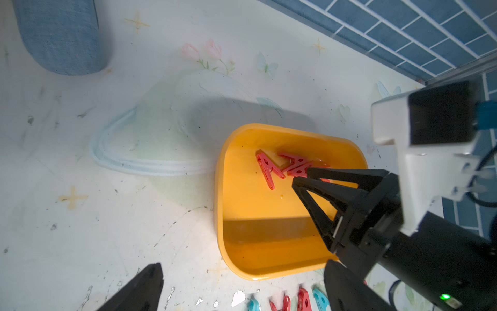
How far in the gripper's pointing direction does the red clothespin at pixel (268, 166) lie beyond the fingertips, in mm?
172 millimetres
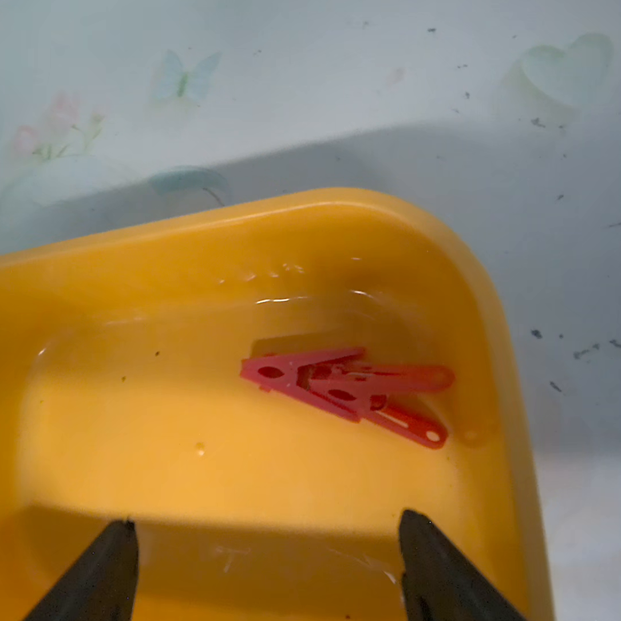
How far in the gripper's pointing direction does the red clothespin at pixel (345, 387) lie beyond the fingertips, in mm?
69 millimetres
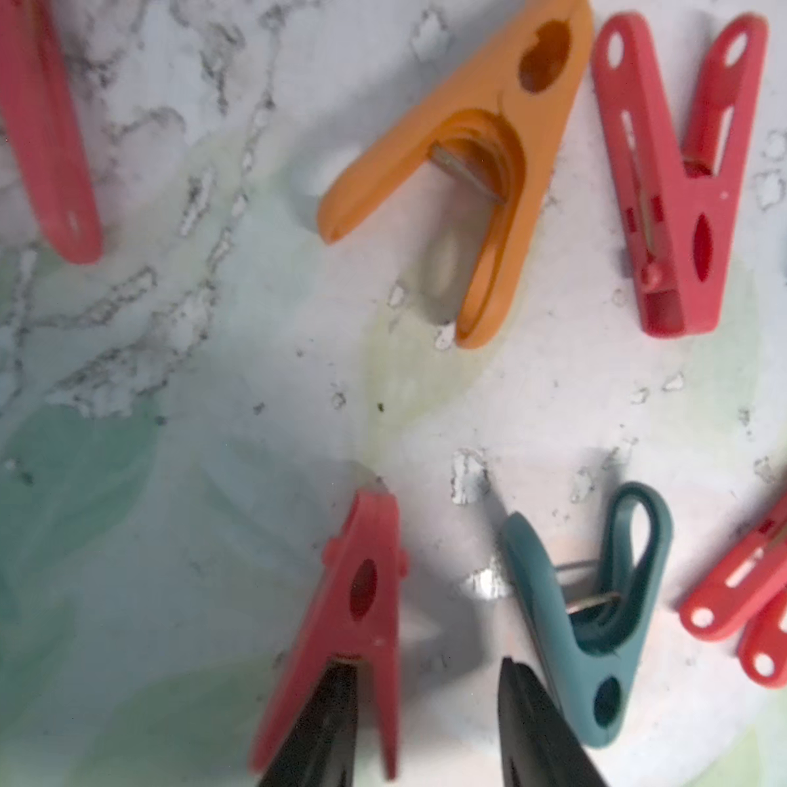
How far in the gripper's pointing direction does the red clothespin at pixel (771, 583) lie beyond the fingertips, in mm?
14 millimetres
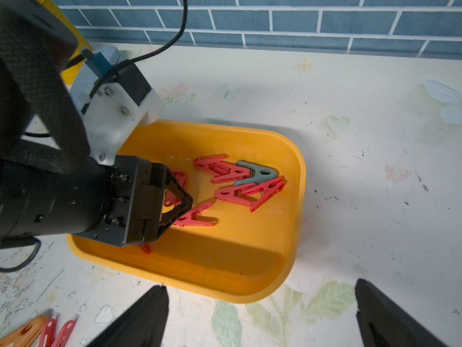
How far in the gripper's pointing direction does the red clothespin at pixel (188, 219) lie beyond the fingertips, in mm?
140 millimetres
